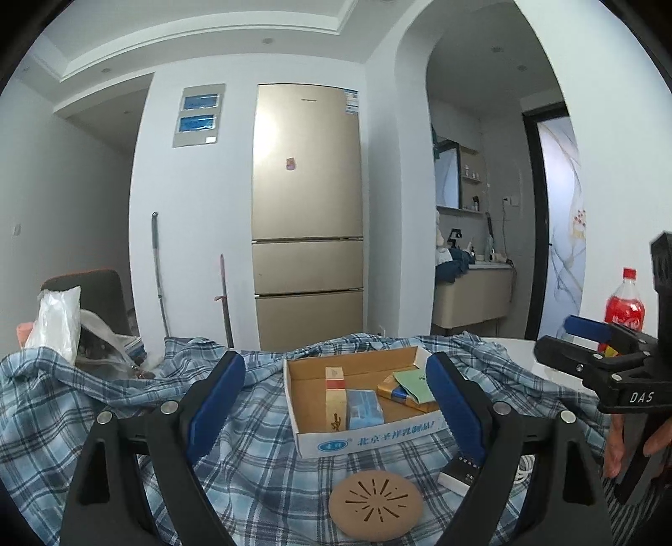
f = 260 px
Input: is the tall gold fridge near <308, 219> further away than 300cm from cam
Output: No.
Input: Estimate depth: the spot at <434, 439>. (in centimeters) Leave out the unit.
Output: 25
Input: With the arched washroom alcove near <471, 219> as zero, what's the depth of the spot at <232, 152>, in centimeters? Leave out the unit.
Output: -53
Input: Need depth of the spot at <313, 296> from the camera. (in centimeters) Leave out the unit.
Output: 121
